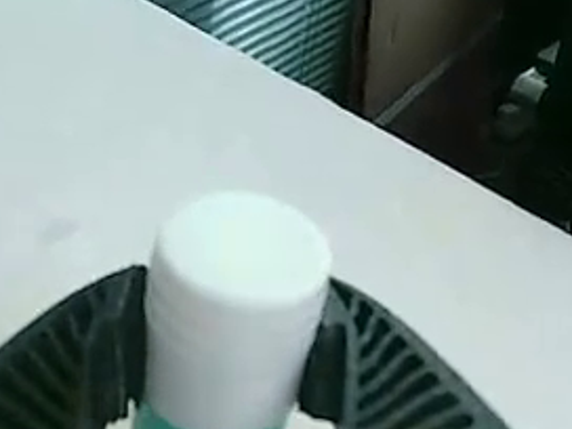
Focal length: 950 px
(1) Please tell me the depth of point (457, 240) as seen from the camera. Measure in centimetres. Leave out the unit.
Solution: 50.5
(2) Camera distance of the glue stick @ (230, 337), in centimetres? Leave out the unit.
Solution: 12.3
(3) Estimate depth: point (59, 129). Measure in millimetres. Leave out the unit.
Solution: 503
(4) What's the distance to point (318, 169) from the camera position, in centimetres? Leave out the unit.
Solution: 51.8
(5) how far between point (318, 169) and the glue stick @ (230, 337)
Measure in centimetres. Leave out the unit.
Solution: 39.8
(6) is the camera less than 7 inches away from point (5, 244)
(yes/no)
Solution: No
